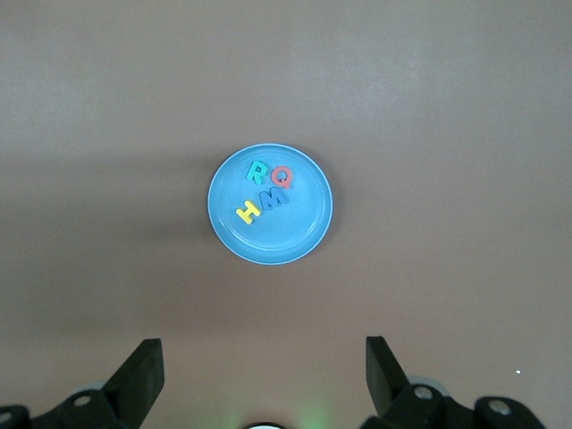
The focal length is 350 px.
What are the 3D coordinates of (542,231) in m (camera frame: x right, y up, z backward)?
(0.424, -0.027, -0.569)

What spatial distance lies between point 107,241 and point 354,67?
0.497 meters

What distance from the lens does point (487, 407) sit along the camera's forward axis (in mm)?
95

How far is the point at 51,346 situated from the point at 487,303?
2.675ft

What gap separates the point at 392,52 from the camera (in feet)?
1.654

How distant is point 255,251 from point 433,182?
311mm

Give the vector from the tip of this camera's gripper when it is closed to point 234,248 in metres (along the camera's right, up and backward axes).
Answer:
(-0.077, 0.005, -0.410)

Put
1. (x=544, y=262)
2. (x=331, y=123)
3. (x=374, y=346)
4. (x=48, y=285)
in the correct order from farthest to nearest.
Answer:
(x=48, y=285) > (x=544, y=262) > (x=331, y=123) > (x=374, y=346)

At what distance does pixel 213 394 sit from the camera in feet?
2.220

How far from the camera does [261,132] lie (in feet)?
1.772

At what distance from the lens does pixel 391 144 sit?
539 mm

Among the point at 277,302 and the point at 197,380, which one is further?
the point at 197,380

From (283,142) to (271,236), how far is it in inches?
6.10

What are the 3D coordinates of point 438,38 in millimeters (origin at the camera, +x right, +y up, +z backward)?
(219, 257, -497)

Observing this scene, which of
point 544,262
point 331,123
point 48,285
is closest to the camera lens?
point 331,123

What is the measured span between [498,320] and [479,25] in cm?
48.8

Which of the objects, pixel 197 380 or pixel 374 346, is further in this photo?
pixel 197 380

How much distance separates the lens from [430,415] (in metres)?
0.094

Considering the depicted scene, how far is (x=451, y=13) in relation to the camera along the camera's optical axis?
48.9 cm

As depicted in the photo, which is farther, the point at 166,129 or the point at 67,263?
the point at 67,263

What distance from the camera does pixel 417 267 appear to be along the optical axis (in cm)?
59.3

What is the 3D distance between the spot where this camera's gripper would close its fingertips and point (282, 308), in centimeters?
47.0

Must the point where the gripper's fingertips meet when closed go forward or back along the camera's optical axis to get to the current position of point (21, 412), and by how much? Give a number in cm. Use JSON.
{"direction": "back", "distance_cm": 6.6}

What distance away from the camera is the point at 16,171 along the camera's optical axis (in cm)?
56.8

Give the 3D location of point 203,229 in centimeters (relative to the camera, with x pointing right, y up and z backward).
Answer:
(-14.3, -2.3, -58.5)

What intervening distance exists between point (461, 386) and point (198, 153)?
0.647m

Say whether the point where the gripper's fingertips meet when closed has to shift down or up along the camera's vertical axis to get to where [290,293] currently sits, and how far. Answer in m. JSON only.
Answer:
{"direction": "down", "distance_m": 0.078}
